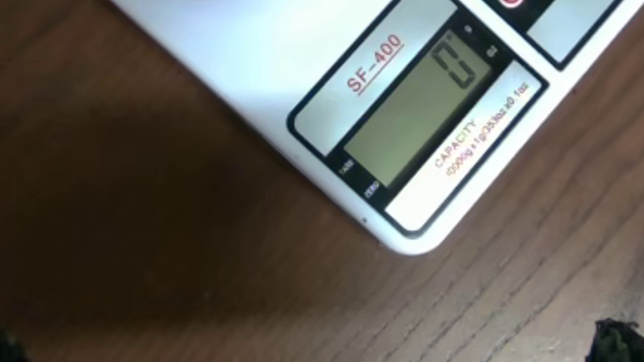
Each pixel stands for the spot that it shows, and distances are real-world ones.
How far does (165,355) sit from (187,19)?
10.9 cm

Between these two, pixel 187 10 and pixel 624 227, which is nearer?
pixel 187 10

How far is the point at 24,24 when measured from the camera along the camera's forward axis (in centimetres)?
20.5

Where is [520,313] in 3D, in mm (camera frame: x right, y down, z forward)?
(65, 44, 199)

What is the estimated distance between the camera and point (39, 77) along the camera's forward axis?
0.668 ft

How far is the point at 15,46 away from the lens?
0.205 meters

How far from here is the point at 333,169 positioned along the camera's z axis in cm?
18.3

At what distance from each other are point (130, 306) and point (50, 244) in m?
0.035

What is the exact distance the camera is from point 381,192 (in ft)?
0.606

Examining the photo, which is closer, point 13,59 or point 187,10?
point 187,10

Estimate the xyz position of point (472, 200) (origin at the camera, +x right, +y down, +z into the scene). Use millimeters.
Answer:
(47, 6, 188)

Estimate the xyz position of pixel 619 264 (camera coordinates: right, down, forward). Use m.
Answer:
(0.099, 0.028, 0.201)

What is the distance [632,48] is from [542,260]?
8.1 centimetres

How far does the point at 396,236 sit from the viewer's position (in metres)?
0.185

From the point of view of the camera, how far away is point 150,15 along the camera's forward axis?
0.181 m

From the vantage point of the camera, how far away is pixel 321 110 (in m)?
0.183

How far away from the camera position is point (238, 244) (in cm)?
20.0

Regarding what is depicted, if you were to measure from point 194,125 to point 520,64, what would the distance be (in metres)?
0.109

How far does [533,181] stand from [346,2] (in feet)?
0.286

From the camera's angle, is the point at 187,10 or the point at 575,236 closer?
the point at 187,10

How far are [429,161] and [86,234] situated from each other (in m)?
0.116
